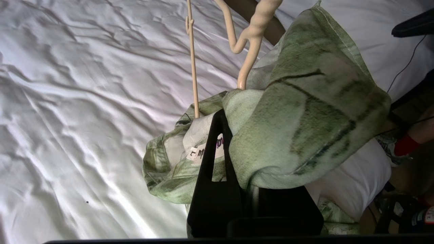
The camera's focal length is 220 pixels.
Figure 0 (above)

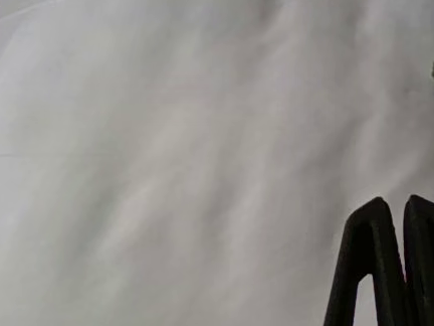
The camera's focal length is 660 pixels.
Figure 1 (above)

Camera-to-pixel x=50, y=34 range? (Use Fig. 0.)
44.7 cm
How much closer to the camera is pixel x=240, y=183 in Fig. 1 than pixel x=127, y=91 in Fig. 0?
6.4 cm
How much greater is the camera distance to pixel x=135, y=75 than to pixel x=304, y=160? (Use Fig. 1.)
6.4 cm
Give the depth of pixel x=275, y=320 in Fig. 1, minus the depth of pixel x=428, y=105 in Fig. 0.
-86.0 cm
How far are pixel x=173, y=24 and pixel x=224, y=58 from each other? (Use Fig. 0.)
16.0 cm
